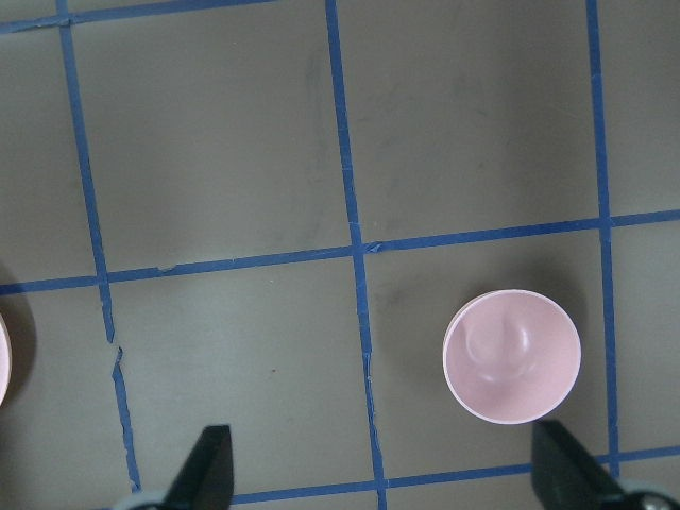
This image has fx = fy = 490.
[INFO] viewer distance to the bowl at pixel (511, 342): 18 in
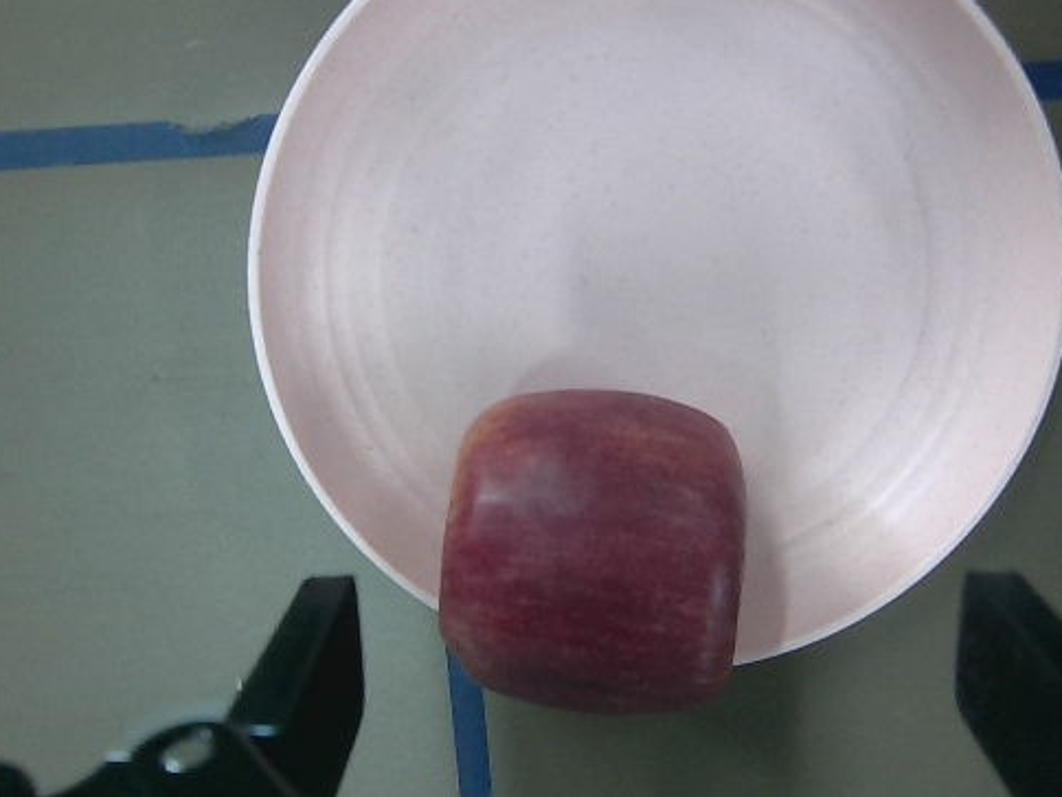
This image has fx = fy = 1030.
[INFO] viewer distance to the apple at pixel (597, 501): 8 in
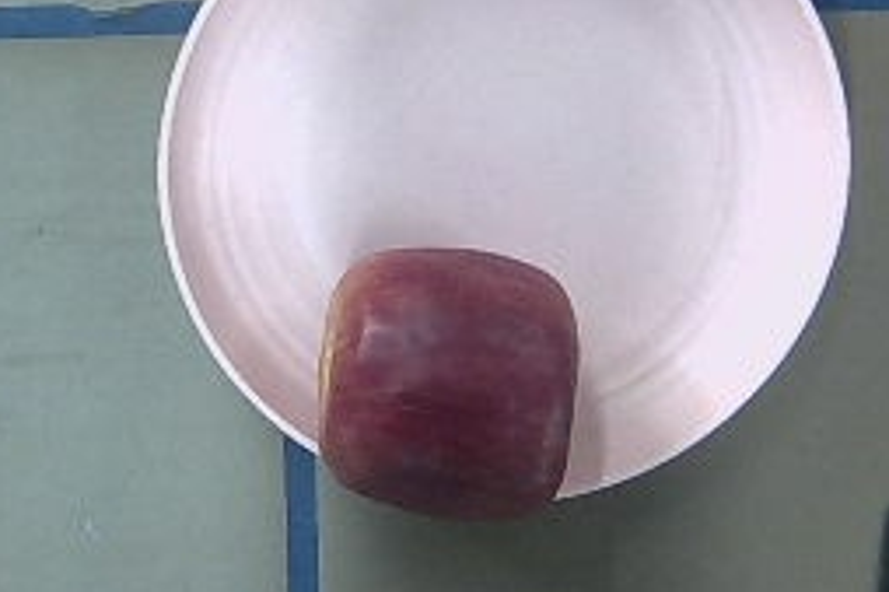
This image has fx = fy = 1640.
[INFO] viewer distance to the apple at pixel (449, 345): 17 in
